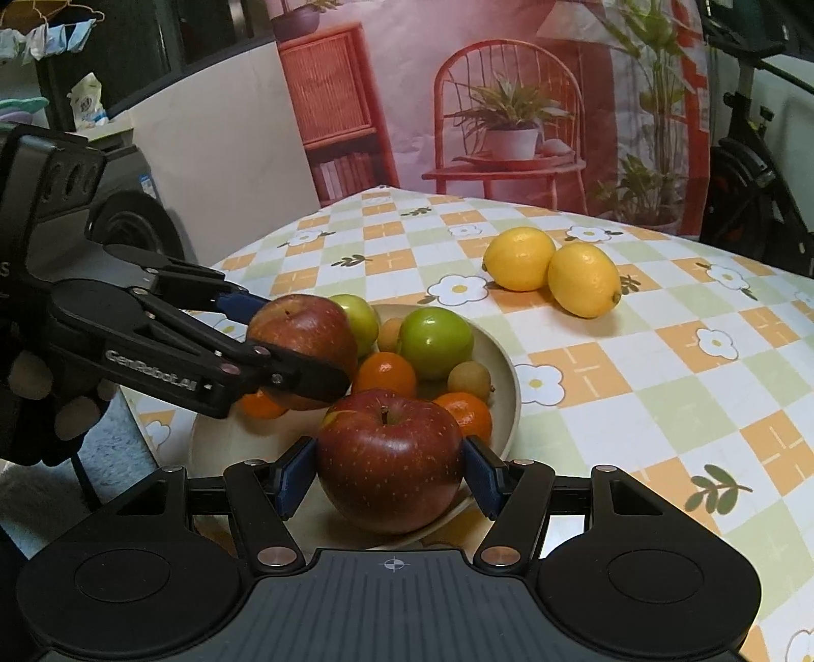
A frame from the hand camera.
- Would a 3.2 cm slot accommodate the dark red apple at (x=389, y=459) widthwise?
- no
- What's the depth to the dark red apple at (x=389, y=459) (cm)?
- 11.7 cm
